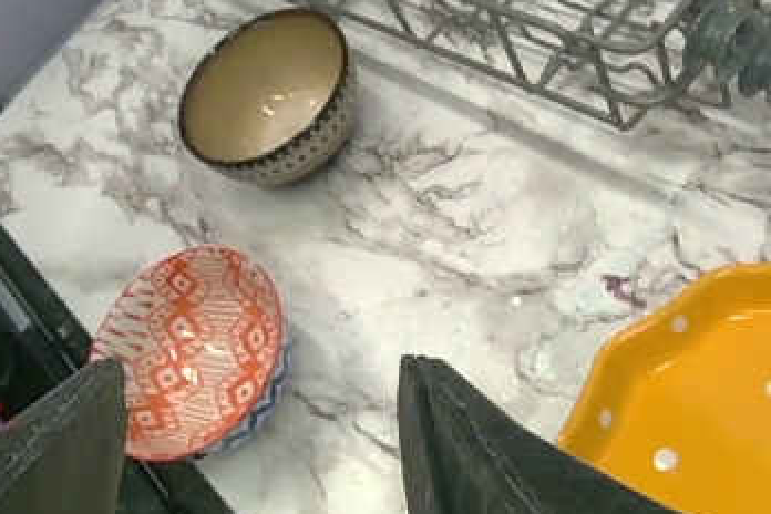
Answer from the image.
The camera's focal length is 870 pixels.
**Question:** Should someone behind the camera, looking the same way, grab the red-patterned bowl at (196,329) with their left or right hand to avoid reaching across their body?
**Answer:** left

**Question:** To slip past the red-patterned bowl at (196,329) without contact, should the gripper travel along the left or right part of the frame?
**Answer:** right

